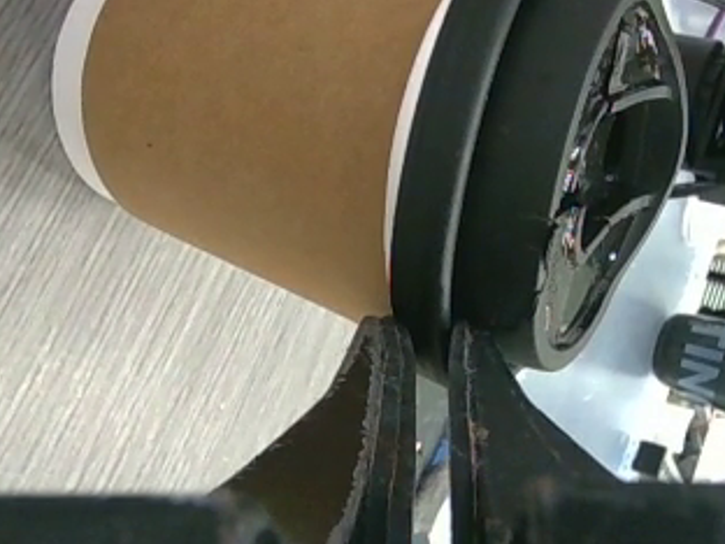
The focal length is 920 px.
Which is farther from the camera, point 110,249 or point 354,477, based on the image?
point 110,249

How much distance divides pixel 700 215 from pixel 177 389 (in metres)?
0.594

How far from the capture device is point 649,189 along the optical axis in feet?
0.575

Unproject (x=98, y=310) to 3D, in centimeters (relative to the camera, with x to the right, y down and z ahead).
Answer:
(-6.0, 0.8, 21.5)

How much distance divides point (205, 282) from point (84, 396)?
0.141ft

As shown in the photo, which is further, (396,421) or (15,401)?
(15,401)

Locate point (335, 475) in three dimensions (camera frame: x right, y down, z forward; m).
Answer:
(-0.002, 0.018, 0.083)

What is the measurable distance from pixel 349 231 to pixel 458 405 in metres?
0.046

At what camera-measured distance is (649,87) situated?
153mm

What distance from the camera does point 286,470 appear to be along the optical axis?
3.35 inches

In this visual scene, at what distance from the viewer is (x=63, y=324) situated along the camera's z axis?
8.18 inches

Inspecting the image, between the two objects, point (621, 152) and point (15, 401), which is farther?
point (15, 401)

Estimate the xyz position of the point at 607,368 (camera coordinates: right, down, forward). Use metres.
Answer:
(0.175, 0.069, 0.645)

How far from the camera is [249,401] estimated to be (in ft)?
0.913

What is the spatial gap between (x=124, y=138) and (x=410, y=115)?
0.215ft

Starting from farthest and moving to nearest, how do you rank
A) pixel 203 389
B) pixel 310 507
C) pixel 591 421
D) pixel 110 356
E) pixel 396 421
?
pixel 591 421, pixel 203 389, pixel 110 356, pixel 396 421, pixel 310 507

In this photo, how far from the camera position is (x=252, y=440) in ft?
0.932

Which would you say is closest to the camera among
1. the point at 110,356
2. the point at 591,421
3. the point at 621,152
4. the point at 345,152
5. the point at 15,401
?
the point at 345,152

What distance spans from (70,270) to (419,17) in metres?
0.108

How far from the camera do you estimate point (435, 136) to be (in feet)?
0.418

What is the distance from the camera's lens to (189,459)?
26.0 centimetres

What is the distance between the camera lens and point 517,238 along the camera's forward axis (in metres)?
0.133

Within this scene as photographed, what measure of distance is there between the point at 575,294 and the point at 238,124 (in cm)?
6.3
